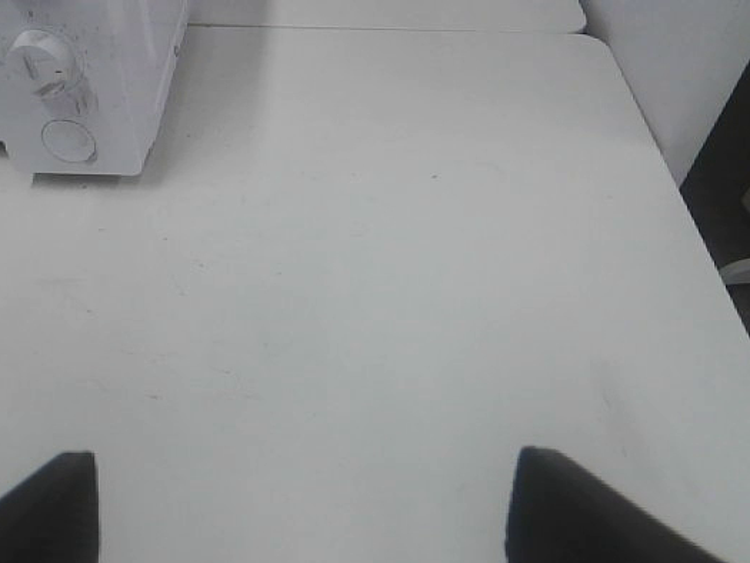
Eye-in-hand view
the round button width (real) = 37 mm
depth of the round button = 499 mm
